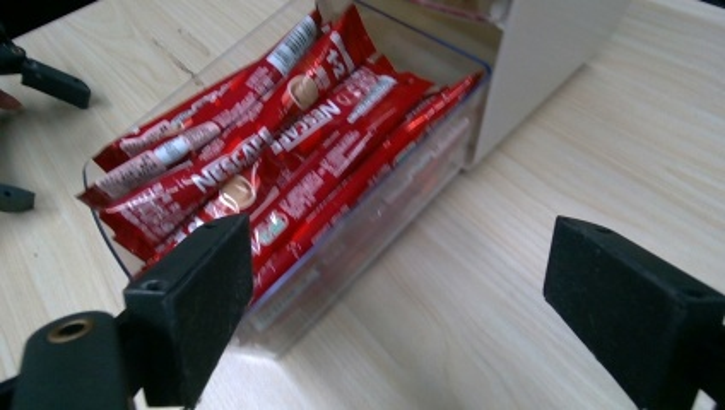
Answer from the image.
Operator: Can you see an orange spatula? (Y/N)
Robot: N
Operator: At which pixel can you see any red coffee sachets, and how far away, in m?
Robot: x=282, y=146, 0.172 meters
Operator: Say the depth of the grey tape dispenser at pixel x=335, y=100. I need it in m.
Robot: Not in this picture
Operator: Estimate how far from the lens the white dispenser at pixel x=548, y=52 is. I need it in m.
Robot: 0.188 meters
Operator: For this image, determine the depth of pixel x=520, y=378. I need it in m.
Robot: 0.170 meters
